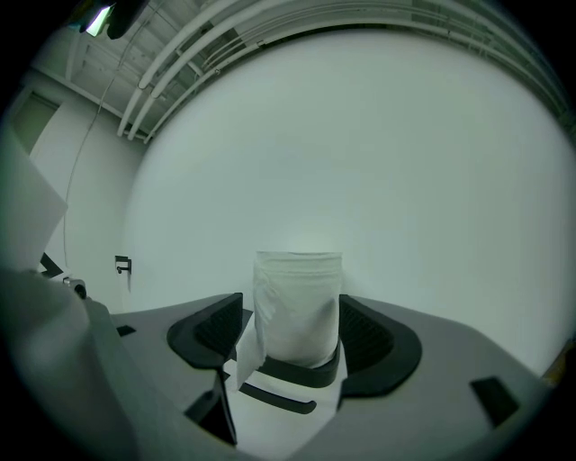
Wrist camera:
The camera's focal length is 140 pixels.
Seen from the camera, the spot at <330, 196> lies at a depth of 19.0 cm.
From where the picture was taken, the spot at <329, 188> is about 19.3 cm away.
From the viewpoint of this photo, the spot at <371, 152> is 17.8 cm away.
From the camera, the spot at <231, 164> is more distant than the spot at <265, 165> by 3.9 cm.
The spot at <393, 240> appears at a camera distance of 15.0 cm.
